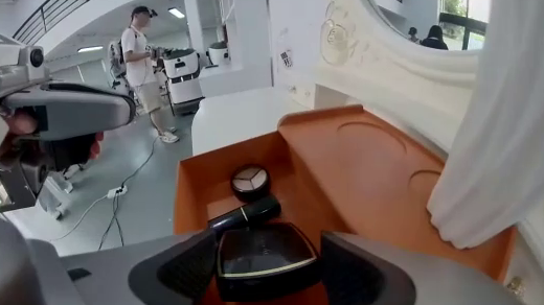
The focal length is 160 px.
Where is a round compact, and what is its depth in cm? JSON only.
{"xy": [250, 182], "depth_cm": 18.5}
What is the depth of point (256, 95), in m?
0.539
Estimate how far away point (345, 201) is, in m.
0.104
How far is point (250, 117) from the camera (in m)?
0.401
